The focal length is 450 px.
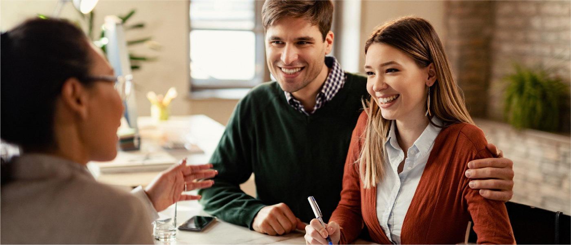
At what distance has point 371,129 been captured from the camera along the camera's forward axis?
1418 millimetres

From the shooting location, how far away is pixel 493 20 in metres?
4.66

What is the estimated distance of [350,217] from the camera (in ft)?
4.57

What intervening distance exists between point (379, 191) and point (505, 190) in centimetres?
35

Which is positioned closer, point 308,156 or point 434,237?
point 434,237

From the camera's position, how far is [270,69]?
5.62 feet

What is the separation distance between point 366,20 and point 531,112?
1886mm

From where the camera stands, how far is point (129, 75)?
2365mm

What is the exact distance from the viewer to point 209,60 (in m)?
4.89

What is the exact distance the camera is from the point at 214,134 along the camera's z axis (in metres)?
2.99

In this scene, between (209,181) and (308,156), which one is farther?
(308,156)

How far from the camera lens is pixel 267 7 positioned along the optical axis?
1.63 m

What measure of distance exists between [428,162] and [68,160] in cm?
93

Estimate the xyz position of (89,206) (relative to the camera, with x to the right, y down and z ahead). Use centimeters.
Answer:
(-30, 13, 68)

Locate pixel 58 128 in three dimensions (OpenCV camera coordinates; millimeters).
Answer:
(-359, 10, 709)

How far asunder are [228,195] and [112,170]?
0.75 metres

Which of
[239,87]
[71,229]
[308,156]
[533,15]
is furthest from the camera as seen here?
[239,87]

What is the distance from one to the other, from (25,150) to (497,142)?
426cm

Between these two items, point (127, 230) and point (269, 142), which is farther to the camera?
point (269, 142)

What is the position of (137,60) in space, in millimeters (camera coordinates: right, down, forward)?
(-1354, -572, 4113)

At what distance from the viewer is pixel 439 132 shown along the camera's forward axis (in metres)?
1.28

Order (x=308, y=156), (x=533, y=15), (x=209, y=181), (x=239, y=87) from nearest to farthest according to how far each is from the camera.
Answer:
(x=209, y=181)
(x=308, y=156)
(x=533, y=15)
(x=239, y=87)

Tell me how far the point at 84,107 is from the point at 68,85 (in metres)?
0.04
